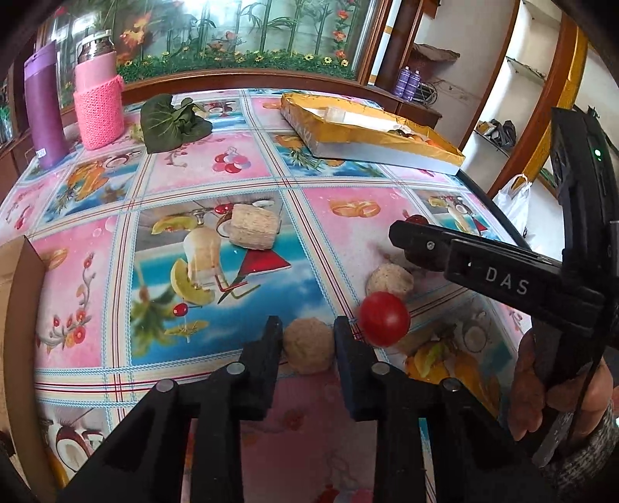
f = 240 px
Prompt: Determine the distance from the surface at (226, 90) to the surface at (294, 358). Give it in centimetres. Leave out the unit.
Response: 48.7

Prompt: How far apart are the surface at (200, 307) and the surface at (163, 353) in real space, point to point in centimetres? Leave out the unit.
Response: 3.5

Prompt: What distance separates the surface at (216, 226) from the surface at (266, 384) in centimetres? Leave out the unit.
Response: 12.7

